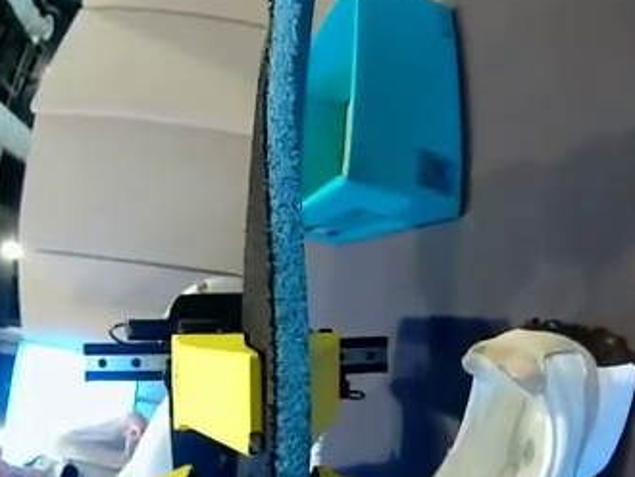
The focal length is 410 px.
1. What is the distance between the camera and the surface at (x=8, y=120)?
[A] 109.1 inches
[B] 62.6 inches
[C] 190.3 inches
C
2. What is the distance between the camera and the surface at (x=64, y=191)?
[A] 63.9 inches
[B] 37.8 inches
A
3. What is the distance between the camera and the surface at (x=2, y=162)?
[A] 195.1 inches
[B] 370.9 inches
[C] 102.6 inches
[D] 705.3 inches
A
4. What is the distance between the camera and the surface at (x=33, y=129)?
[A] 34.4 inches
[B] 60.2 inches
B
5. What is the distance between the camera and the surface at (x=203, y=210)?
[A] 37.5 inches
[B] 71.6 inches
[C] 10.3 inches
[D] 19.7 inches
B
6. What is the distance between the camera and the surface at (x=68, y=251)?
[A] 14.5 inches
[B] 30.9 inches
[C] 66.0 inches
C
